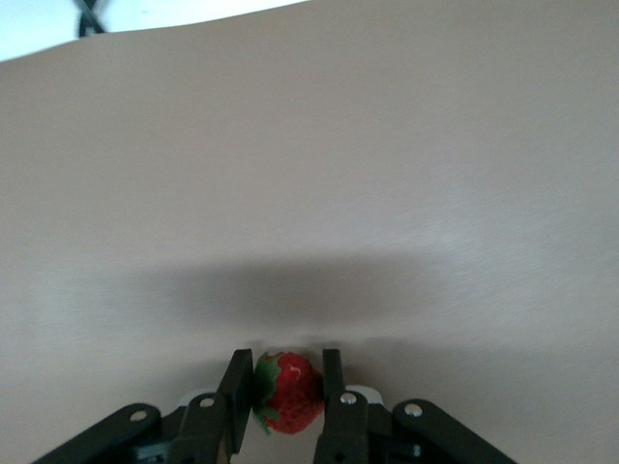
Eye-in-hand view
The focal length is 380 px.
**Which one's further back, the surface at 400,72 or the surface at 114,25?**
surface at 114,25

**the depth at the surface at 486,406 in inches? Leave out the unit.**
6.1

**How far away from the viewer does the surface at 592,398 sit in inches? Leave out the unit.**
5.9

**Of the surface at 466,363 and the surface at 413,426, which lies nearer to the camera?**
surface at 413,426

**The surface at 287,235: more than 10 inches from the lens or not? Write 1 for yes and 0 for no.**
0

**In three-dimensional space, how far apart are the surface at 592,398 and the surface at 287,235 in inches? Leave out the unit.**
5.7

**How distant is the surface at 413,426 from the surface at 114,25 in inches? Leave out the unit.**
9.5

